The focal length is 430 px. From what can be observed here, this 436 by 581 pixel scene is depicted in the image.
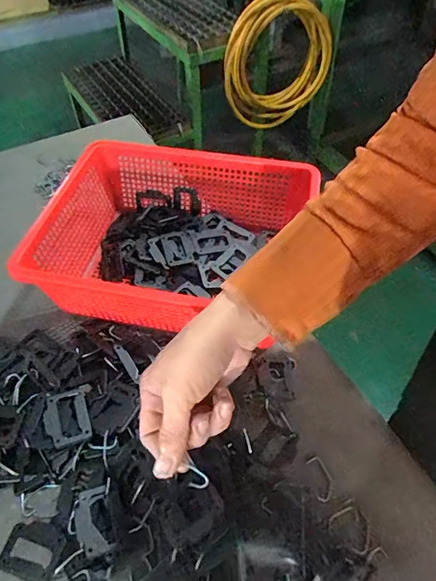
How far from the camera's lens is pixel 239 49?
4.261 feet

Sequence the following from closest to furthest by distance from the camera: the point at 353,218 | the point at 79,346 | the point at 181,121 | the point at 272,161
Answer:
the point at 353,218 → the point at 79,346 → the point at 272,161 → the point at 181,121

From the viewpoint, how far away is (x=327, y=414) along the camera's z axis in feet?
1.44

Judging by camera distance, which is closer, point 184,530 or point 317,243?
point 317,243

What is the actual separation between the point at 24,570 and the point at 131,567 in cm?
8.9

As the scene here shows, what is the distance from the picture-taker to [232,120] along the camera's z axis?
1587mm

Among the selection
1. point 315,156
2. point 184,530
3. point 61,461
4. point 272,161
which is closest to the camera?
point 184,530

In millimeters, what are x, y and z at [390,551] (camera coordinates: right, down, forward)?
(143, 216, 369)

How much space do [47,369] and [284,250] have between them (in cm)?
28.3

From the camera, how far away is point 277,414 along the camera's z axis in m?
0.44

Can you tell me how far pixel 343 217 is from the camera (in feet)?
0.98

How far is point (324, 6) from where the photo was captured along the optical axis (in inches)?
53.51

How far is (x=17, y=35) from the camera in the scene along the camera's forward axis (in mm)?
2183

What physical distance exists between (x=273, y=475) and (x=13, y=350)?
11.71 inches

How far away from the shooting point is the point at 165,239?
0.55m

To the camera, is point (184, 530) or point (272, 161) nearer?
point (184, 530)

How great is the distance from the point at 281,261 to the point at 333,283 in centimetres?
4.1

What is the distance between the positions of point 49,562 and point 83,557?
0.03 m

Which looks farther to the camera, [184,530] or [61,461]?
[61,461]

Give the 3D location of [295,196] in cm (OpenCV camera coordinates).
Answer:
(10.0, -12.2, 55.3)

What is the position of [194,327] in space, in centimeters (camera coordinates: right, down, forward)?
(-1.6, 2.5, 29.9)

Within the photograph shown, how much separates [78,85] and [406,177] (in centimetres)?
137.2

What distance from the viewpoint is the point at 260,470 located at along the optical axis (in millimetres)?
403
